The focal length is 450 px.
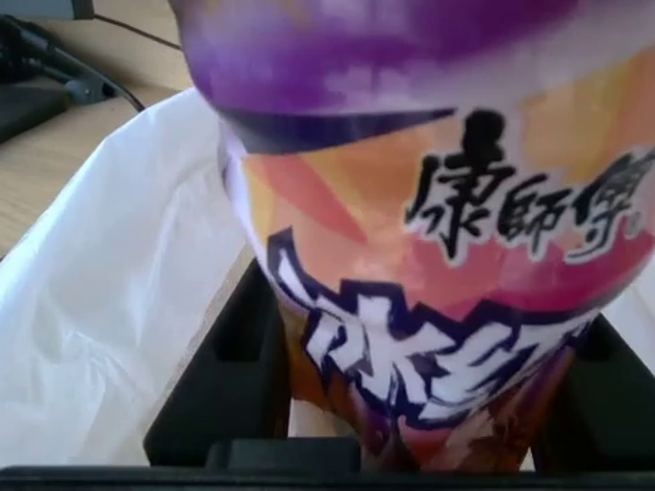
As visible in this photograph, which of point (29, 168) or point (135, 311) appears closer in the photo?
point (135, 311)

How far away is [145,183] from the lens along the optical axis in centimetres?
13.8

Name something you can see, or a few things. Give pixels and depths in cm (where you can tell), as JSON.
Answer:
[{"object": "bag", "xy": [82, 302], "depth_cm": 12.8}, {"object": "bottle", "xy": [478, 232]}]

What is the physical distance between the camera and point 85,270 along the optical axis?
127 mm

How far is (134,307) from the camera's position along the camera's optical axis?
5.80 inches

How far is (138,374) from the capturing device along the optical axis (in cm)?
15.3

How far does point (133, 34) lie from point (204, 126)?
0.370 metres

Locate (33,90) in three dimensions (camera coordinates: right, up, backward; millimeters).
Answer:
(-276, 146, -451)

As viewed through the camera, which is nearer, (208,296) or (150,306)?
(150,306)

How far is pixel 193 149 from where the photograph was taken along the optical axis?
149 millimetres

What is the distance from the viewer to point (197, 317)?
183 millimetres

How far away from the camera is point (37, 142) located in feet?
1.307

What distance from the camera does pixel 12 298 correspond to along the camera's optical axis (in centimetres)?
11.1

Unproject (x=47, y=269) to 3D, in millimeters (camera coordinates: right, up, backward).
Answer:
(-69, -6, -118)

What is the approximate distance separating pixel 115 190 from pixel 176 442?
85mm

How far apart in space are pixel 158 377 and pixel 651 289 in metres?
0.188

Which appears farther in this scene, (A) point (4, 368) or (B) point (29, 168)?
(B) point (29, 168)

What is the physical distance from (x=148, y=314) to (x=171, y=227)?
0.030m
